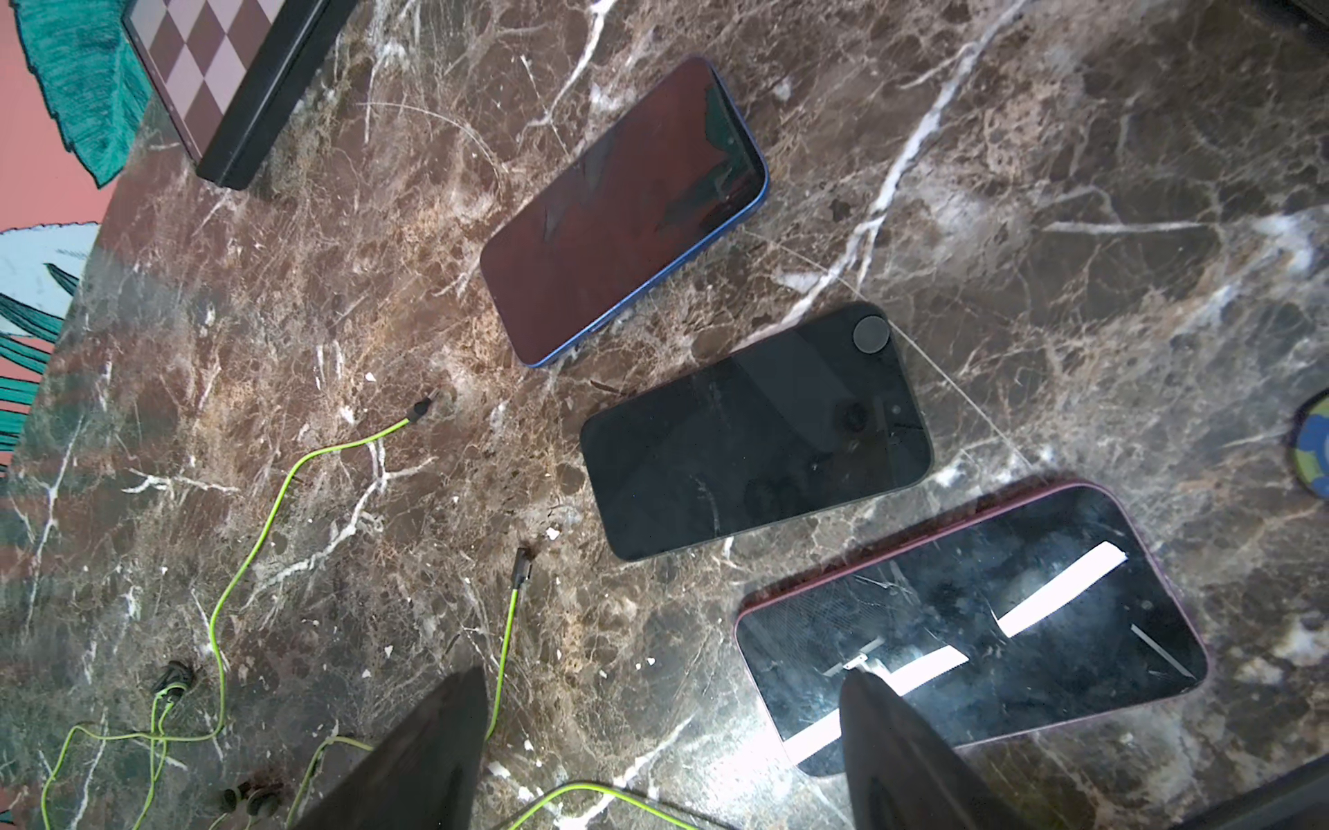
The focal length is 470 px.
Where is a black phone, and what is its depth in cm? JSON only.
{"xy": [791, 430], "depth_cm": 19.8}
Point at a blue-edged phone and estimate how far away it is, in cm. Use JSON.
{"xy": [671, 177], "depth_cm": 21.1}
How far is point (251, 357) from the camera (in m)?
0.340
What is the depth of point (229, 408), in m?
0.352
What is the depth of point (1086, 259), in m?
0.165
